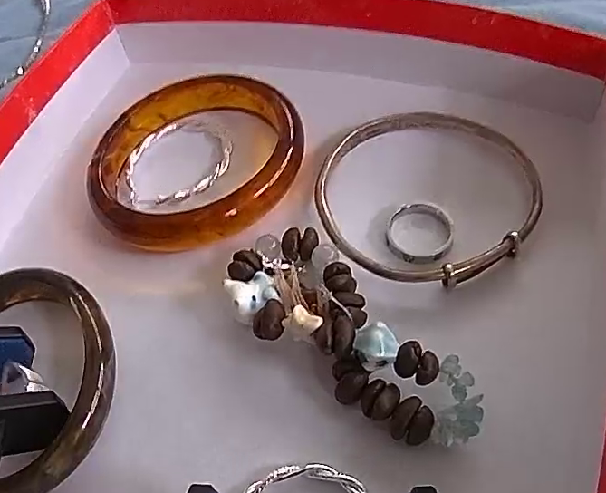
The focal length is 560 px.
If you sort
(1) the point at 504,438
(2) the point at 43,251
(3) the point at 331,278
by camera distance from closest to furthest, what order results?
1. (1) the point at 504,438
2. (3) the point at 331,278
3. (2) the point at 43,251

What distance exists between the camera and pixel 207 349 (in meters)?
0.15

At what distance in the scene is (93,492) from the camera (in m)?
0.12

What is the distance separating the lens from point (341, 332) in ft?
0.45

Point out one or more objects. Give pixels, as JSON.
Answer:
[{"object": "bead bracelet", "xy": [362, 364]}, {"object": "amber bangle", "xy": [190, 229]}, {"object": "thin silver bangle", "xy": [536, 192]}]

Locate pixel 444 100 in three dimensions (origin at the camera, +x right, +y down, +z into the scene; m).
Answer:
(0.051, -0.056, 0.199)

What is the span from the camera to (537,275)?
14.9 cm

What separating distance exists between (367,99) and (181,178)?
74 millimetres

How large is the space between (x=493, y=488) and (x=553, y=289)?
0.195 ft

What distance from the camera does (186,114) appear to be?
21.0 centimetres

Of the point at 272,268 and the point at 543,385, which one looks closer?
the point at 543,385

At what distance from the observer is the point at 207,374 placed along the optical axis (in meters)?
0.14

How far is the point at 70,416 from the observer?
5.24 inches

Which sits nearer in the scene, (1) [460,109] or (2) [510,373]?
(2) [510,373]

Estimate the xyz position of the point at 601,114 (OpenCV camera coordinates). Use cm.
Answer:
(10.0, -4.9, 16.9)

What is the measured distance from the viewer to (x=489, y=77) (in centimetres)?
18.9

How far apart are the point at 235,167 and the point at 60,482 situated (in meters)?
0.12

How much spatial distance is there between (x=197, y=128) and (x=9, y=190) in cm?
7.4
